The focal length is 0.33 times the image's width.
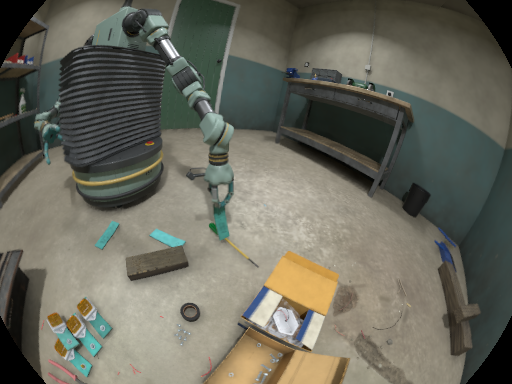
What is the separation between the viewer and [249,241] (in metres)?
0.657

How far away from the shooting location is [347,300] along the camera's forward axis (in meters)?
0.463

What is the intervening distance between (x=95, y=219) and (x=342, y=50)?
296.1 centimetres

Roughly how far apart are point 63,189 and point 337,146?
7.961 feet

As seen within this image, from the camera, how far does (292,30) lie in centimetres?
200.9

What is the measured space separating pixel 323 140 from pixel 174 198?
1.674 meters

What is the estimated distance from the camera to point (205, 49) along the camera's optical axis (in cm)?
164.7

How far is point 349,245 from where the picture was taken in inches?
28.41

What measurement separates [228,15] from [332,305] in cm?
307.7

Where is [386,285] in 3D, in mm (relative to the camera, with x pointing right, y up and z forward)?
(567, -406, 513)

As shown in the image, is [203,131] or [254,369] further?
[203,131]

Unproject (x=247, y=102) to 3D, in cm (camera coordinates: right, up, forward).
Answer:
(-13.4, 141.2, 245.0)

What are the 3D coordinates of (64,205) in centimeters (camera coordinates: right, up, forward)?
(-103.1, -7.3, 49.9)

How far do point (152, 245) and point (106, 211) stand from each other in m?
0.346

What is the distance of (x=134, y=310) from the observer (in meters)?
0.310

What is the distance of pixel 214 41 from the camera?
1.631m

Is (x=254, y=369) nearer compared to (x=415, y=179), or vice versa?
(x=254, y=369)

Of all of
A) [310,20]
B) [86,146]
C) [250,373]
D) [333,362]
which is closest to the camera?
[333,362]

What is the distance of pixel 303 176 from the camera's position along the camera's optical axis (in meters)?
1.361

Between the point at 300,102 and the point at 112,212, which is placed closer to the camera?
the point at 112,212

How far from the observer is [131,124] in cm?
58.6

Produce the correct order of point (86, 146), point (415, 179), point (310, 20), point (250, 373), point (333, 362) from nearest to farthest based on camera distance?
point (333, 362) < point (250, 373) < point (86, 146) < point (415, 179) < point (310, 20)

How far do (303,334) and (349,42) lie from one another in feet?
9.254
